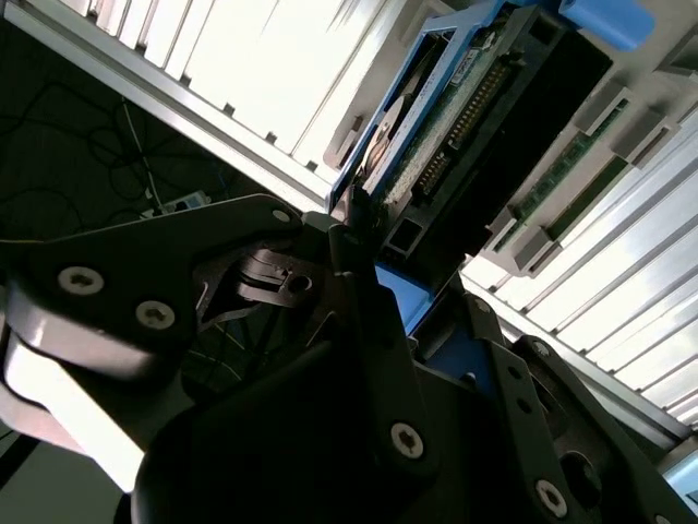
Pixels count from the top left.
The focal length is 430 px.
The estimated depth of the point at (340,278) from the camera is 3.9 inches.
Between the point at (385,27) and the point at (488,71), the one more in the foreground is the point at (488,71).
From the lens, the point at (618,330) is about 16.0 inches away.
